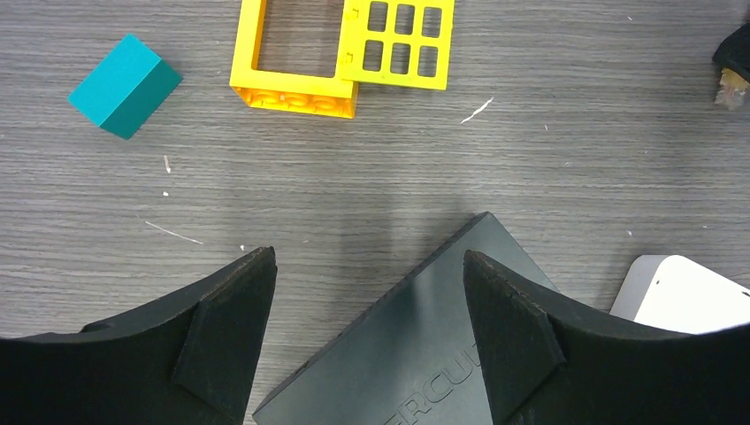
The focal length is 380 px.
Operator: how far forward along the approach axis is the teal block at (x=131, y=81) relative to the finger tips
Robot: 10.3 centimetres
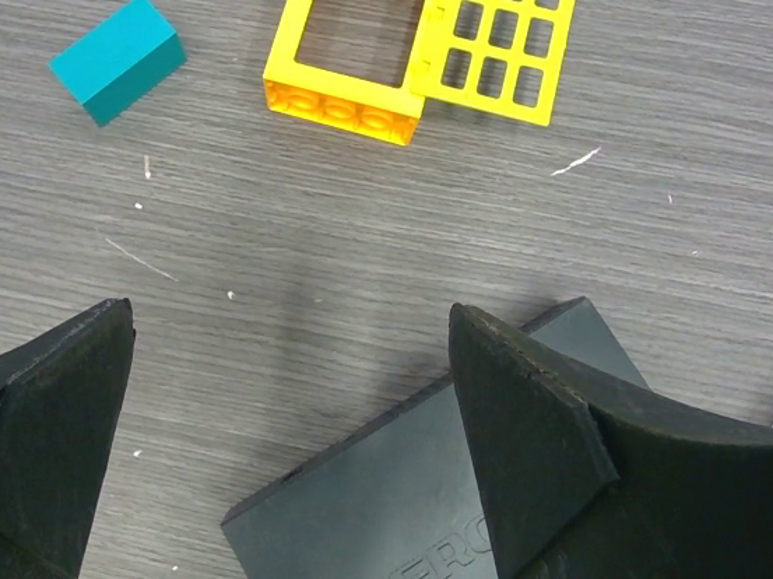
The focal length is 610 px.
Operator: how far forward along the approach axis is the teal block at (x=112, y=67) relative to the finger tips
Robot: 13.2 centimetres
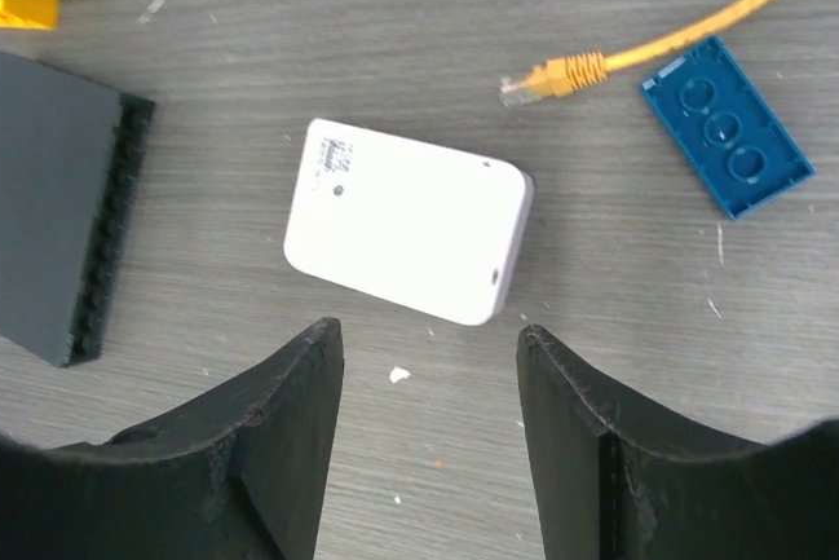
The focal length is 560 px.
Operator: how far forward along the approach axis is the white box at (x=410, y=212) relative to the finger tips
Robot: 8.9 centimetres
